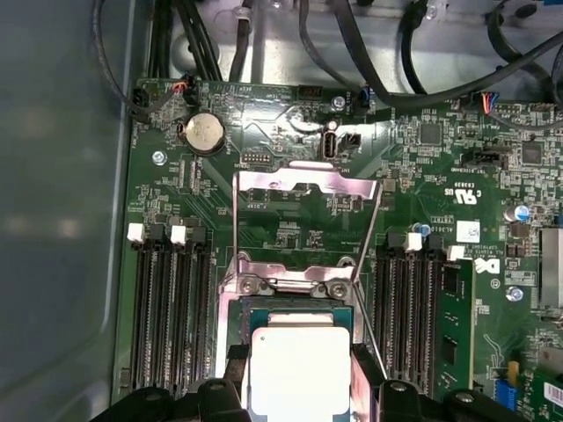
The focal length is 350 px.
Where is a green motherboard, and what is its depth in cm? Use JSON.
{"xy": [454, 307], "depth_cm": 16.7}
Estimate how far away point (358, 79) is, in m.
0.204
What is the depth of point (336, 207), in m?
0.188
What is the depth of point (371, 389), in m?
0.111
